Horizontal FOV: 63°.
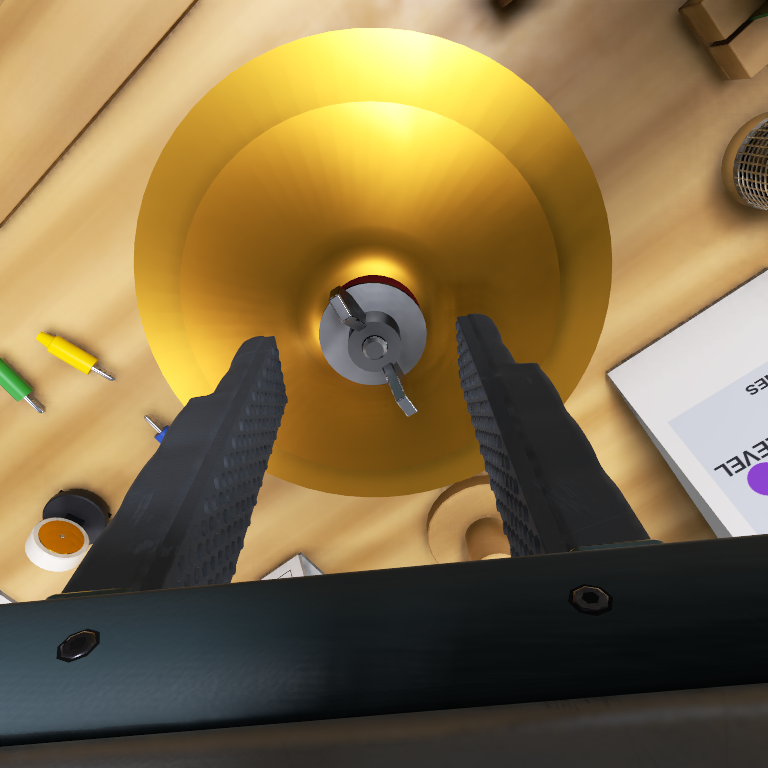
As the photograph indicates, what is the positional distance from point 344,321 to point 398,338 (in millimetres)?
23

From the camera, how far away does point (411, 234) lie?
0.23 metres

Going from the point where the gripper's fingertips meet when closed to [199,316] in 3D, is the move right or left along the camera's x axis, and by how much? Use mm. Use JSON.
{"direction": "left", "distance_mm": 68}

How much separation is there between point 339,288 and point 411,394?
0.04 m

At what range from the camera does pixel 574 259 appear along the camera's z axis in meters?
0.26

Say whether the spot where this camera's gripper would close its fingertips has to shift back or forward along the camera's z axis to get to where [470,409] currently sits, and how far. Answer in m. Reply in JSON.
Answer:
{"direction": "back", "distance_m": 0.026}

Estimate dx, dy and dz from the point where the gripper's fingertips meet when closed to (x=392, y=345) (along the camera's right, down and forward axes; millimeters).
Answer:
(8, -5, 2)

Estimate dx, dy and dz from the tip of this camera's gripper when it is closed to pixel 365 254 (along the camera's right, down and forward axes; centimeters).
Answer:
(-0.2, -3.8, 1.8)

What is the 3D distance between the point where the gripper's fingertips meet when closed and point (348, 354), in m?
0.02

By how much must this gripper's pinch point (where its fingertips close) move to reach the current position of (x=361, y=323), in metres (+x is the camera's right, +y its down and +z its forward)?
(-0.002, -0.011, -0.006)

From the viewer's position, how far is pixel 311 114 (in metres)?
0.22

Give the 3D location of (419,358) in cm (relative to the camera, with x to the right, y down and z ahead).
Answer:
(1.3, -0.9, 22.5)

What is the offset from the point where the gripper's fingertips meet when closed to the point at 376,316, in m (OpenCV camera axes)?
(0.002, -0.015, 0.004)

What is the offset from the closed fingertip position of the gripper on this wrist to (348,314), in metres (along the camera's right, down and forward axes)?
(-0.006, -0.013, -0.015)

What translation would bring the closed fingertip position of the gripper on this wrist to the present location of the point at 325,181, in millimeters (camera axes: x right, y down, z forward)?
(-16, -65, 17)

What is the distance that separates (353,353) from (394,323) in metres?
0.02

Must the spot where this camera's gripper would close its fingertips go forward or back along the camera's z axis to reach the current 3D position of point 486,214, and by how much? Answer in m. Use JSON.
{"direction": "forward", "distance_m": 0.024}

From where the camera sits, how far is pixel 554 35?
1.021 feet

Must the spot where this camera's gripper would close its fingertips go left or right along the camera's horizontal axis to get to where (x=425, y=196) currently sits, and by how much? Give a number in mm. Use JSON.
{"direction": "right", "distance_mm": 20}

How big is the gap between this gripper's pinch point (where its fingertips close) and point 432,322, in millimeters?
39
